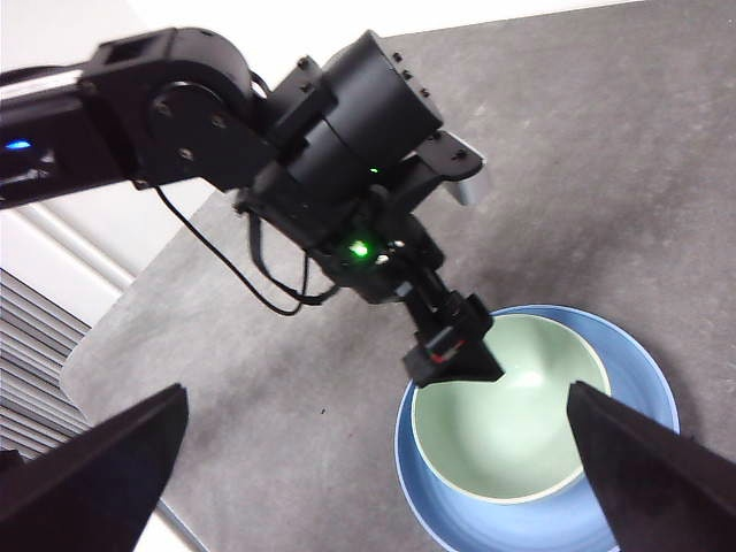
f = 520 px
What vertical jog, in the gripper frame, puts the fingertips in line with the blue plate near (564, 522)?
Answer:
Down: 205 mm
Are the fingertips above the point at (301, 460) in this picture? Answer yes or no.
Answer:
Yes
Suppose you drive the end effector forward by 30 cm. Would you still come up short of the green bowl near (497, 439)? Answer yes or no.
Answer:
No
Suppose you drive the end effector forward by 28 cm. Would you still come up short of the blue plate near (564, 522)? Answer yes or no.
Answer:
No
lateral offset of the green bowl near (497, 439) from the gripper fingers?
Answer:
Right: 91 mm
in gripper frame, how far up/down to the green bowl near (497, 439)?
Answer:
Down: 188 mm
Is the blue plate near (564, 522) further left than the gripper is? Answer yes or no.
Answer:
No
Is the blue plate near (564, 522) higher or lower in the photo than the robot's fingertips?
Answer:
Lower
